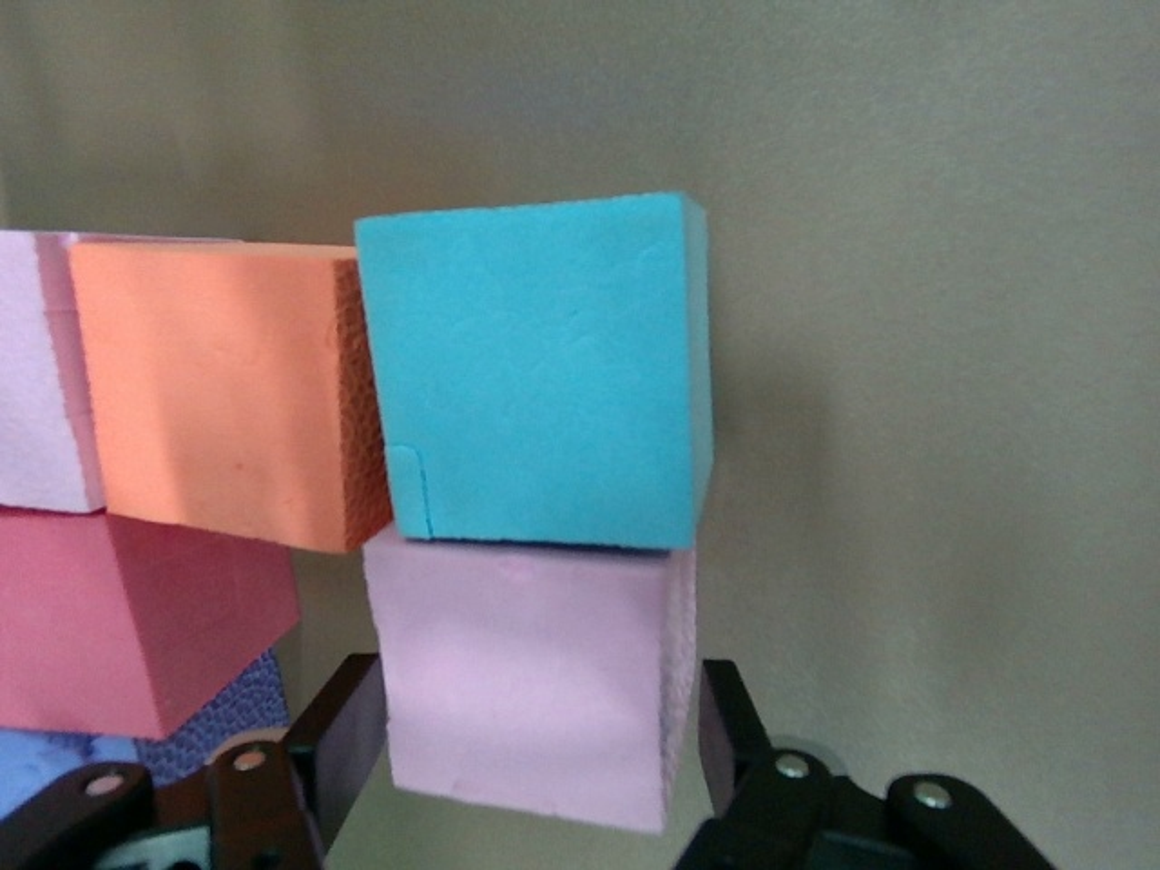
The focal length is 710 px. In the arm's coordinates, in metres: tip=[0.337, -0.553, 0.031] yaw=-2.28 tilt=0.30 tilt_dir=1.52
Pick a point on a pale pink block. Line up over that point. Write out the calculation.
Pale pink block: at (526, 680)
Where the gripper would land: (541, 708)
Error right in the picture ~ 0.004 m
Error up in the picture ~ 0.021 m
Picture right, in the arm's axes = (cos(yaw), sin(yaw)) = (cos(-2.28), sin(-2.28)) = (-0.651, -0.759)
Picture up, in the arm's axes = (-sin(yaw), cos(yaw)) = (0.759, -0.651)
Move = error right * picture right + error up * picture up = 0.004 * (-0.651, -0.759) + 0.021 * (0.759, -0.651) = (0.013, -0.017) m
Goal = tip + move = (0.337, -0.553) + (0.013, -0.017) = (0.350, -0.570) m
Distance to move = sqrt(0.013**2 + (-0.017)**2) = 0.021 m
Lined up to begin with (within 0.02 m)? 0.021 >= 0.02, so no
